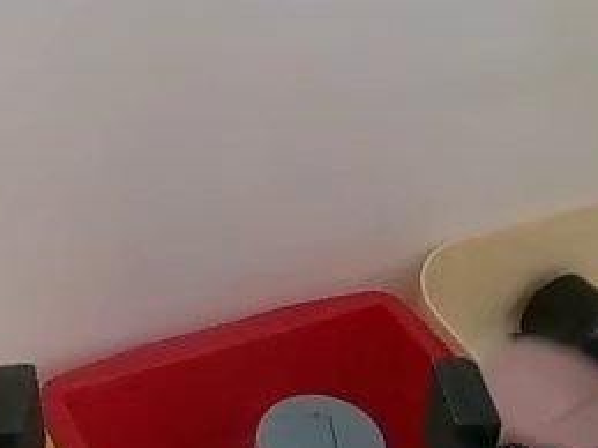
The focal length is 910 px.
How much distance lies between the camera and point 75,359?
39.9 cm

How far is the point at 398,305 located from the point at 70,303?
175 millimetres

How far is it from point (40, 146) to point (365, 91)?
6.03 inches

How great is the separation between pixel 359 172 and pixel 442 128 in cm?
4.9

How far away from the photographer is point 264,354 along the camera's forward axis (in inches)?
17.38

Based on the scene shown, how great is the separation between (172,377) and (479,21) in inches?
8.55

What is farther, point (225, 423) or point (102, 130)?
point (225, 423)

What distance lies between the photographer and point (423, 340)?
0.45 metres

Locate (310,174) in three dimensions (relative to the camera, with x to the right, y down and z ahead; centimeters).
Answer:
(0.5, -2.2, 42.6)

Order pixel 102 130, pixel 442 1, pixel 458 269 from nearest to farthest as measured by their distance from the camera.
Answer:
pixel 102 130 < pixel 442 1 < pixel 458 269

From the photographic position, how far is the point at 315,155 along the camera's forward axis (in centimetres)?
42.2

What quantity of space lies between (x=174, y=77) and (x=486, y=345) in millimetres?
256

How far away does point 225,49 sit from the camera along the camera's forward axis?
1.207 ft

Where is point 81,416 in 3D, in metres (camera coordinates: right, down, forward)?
(-0.097, 0.086, 0.395)

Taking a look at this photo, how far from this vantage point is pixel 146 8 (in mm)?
339

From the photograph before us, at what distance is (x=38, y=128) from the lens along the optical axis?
1.103 ft

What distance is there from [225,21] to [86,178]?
82 millimetres

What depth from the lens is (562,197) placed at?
0.54 m

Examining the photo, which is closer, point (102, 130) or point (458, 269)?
point (102, 130)

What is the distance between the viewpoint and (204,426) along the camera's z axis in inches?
17.33

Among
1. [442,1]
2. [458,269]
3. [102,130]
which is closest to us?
[102,130]

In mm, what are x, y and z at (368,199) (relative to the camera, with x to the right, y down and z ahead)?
(33, -11, 455)
